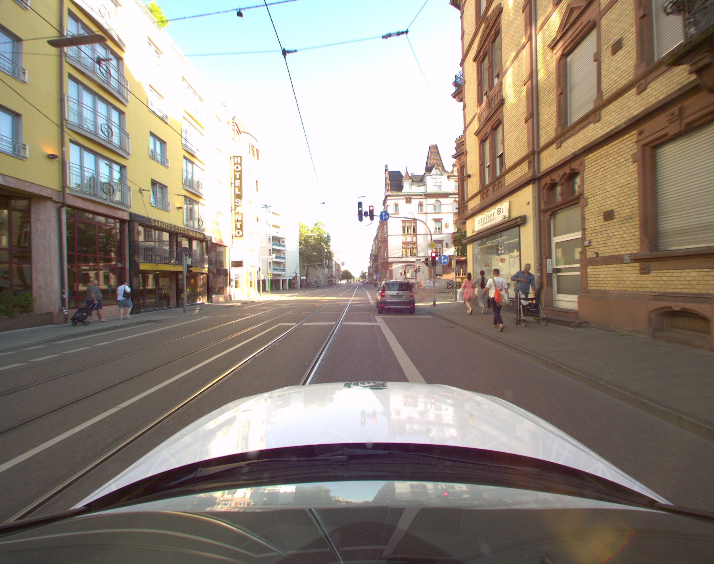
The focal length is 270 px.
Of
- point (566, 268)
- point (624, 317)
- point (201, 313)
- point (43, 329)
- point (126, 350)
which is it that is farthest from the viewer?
point (201, 313)

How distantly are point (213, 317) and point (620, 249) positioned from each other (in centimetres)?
1577

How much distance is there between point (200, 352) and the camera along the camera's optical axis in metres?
6.44

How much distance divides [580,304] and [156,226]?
20.1m

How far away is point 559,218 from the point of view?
820 cm

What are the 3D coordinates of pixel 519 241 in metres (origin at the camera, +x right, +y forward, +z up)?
(5.61, 9.52, 1.37)

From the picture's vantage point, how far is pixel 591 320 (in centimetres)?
680

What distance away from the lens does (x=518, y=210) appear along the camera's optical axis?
959cm

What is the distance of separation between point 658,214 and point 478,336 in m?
4.56

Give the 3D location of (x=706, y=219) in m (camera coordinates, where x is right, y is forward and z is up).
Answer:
(6.07, 4.71, 1.05)

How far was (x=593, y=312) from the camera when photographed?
265 inches

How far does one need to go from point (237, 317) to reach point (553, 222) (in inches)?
543

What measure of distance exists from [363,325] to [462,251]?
36.3m

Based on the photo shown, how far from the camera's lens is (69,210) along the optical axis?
11274mm

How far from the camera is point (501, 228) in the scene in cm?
1041

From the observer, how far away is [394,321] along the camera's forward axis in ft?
34.4

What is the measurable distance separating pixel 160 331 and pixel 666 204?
14.7 m

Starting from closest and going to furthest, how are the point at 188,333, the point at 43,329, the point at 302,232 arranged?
1. the point at 188,333
2. the point at 43,329
3. the point at 302,232

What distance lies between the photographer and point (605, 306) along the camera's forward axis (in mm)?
6381

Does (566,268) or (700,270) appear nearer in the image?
(700,270)

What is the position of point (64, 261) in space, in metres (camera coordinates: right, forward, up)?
(-12.11, 10.88, 0.76)

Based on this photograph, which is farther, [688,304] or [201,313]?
[201,313]

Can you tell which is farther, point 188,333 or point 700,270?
point 188,333
